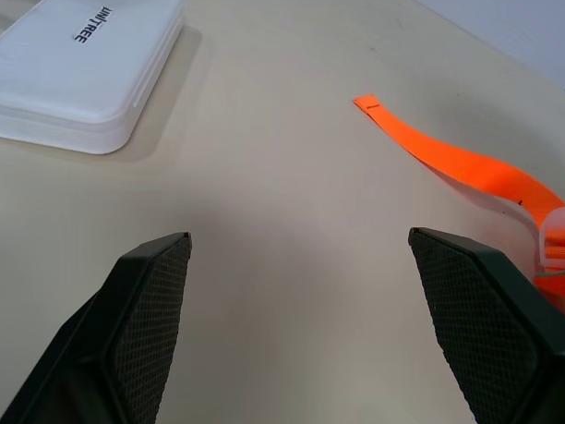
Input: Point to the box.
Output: 86,54
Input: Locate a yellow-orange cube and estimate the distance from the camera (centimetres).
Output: I can't spot any yellow-orange cube.
